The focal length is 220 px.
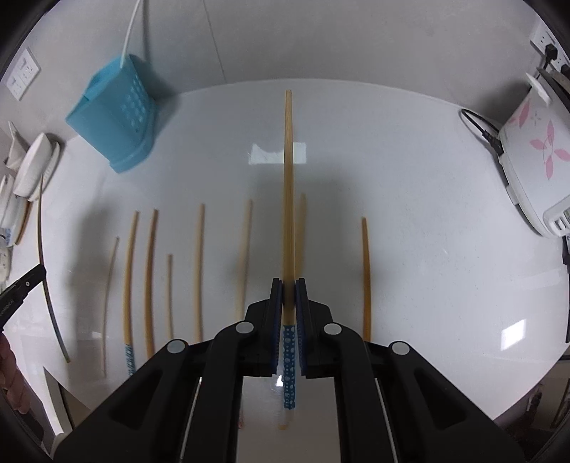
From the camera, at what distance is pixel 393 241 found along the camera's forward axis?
0.688ft

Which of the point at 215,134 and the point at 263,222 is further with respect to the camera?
the point at 215,134

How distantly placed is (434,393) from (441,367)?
0.200 m

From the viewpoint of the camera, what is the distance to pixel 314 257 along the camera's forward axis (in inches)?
8.20

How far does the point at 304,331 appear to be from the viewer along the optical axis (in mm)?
73

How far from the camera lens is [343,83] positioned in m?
0.291

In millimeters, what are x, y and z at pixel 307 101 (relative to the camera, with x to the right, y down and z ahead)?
(26, -191, 278)

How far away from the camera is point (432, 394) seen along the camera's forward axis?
0.040 m

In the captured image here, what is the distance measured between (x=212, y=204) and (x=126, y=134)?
0.552 ft

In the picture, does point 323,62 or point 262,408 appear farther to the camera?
point 323,62

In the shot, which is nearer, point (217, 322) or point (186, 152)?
point (217, 322)

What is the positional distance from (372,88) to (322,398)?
427 mm

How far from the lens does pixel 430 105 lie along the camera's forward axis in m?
0.278

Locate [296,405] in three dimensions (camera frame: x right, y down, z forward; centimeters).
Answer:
(0.6, 16.4, 16.2)

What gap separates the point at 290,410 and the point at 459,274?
230mm

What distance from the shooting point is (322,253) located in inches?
8.24

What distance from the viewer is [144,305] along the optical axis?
0.197 m
